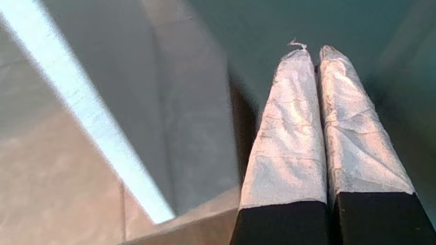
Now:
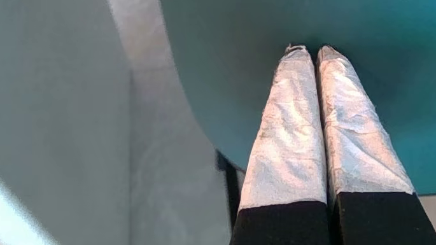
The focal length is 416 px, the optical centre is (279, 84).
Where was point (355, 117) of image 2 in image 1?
on the gripper
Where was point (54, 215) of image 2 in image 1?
[108, 90]
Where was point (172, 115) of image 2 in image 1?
[193, 58]
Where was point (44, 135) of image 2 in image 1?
[93, 28]
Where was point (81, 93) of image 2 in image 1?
[114, 17]
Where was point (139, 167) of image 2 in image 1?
[169, 100]
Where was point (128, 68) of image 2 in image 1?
[149, 23]
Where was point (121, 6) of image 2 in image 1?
out of view
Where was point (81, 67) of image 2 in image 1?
out of view
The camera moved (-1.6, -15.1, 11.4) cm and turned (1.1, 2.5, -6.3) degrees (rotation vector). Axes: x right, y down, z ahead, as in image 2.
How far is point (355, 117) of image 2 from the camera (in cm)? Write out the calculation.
Same point in image 1: it moves with the camera, so can't triangulate
Depth by eye ≈ 10.6 cm
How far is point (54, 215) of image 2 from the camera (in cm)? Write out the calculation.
Same point in image 1: (108, 90)
Lens distortion: small
Corrected for the turn = (108, 90) rotated by (-1.1, -2.5, 6.3) degrees = (86, 78)
Shift in y = 78 − 215 = -137 px
Pixels from centre = 78 − 84 = -6 px
Depth = (focal length × move down − pixels from centre × move ahead) / shift = (416 × (-15.1) − (-6) × 11.4) / (-137) = (-6281.6 − (-68.4)) / (-137) = -6213.2 / (-137) = 45.4 cm
